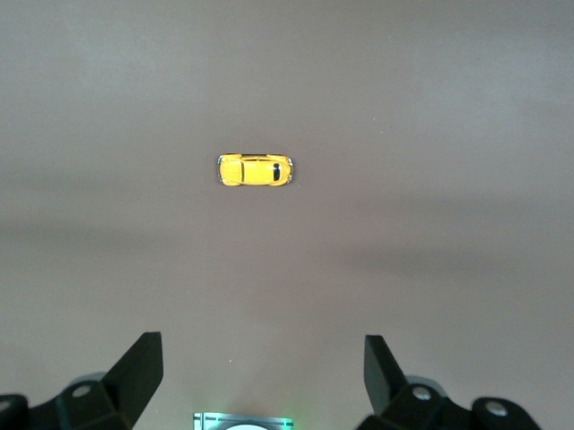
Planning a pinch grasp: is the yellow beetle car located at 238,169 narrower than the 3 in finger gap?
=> Yes
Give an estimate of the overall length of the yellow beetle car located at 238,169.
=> Approximately 11.3 cm
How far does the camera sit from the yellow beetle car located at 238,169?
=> Approximately 50.9 cm
